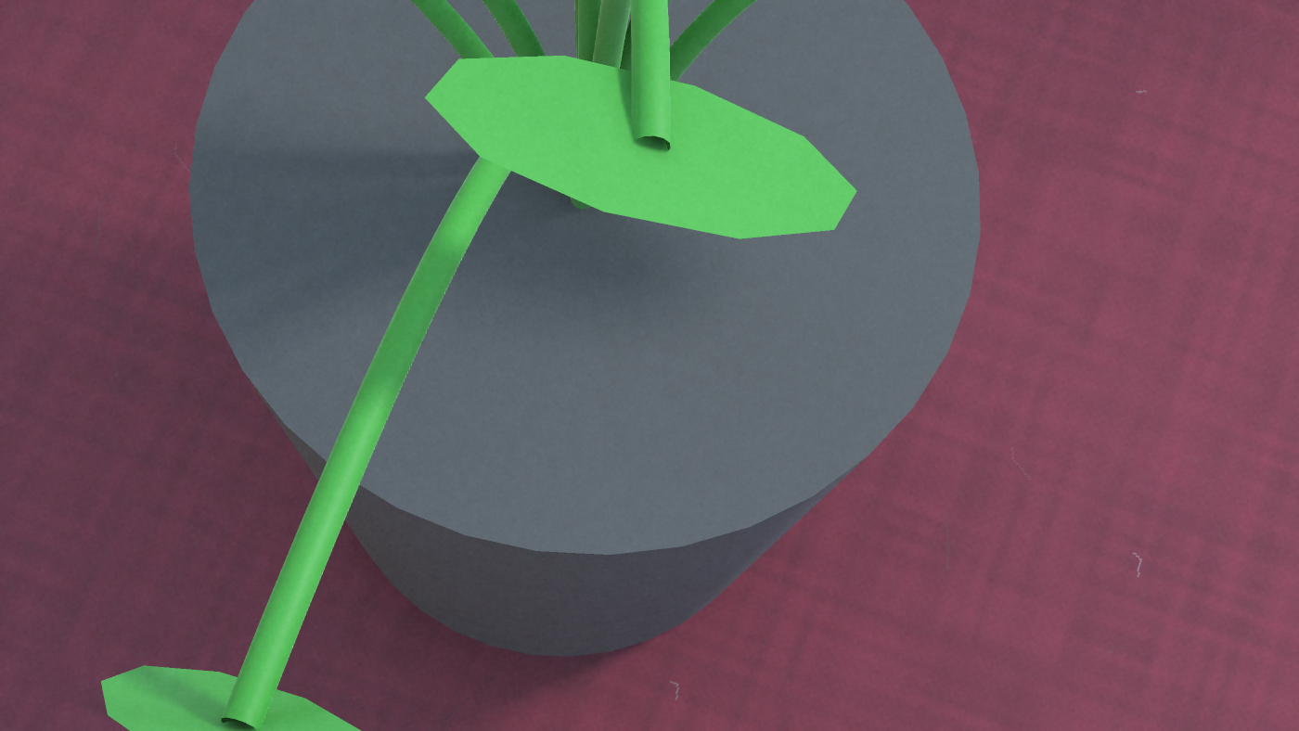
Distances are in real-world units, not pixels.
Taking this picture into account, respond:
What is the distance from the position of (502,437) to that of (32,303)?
6.44 inches

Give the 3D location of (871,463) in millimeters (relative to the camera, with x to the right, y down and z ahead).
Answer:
(45, 20, 528)

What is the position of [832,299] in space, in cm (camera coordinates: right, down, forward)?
(2.9, -1.0, 41.6)

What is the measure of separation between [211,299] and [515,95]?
0.159 meters

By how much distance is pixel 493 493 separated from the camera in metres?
0.399

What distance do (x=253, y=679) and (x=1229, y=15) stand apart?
376mm

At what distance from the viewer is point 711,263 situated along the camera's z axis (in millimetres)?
417

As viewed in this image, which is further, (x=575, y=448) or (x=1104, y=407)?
(x=1104, y=407)

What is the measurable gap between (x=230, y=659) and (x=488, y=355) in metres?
0.124

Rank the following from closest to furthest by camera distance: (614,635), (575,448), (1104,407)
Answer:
1. (575,448)
2. (614,635)
3. (1104,407)

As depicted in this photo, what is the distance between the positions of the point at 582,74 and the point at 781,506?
147mm

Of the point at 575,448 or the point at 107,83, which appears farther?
the point at 107,83

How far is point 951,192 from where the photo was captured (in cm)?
42.5

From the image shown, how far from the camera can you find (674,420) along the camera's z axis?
0.405m

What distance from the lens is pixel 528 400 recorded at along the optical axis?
1.329 ft

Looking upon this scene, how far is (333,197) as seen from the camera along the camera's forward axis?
16.39 inches

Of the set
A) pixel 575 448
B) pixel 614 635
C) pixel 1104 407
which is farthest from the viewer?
pixel 1104 407

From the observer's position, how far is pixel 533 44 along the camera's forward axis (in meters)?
0.387

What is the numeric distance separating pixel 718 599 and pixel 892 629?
0.034m

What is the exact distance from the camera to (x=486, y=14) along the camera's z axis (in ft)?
1.416

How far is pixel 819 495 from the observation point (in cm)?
41.7

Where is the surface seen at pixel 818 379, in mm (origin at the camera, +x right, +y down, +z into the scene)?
(26, 2, 410)
